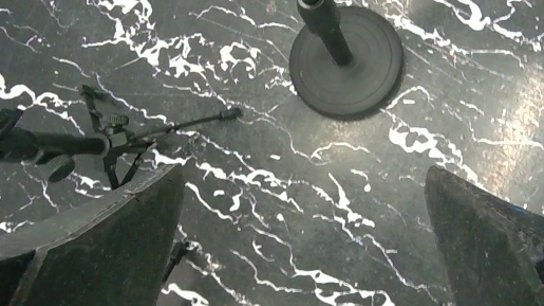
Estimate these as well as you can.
Query: If the small tripod at 5,142 were reflected across the gripper in the camera view, which side of the gripper would it end up on, right or left?
Result: Right.
Query: Which side of centre, left or right, is the only one the small tripod at 5,142 is absent from?
Result: Right.
